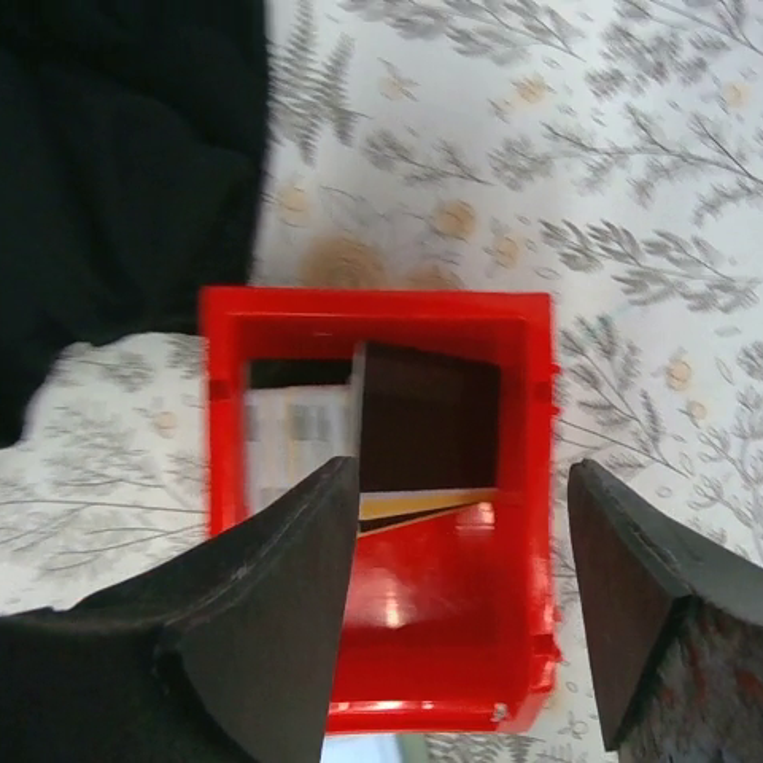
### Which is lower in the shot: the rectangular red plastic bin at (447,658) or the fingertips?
the rectangular red plastic bin at (447,658)

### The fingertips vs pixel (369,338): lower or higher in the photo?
lower

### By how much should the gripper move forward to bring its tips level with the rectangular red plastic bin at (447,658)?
2.0 cm

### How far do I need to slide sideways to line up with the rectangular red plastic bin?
left by 0.7 cm

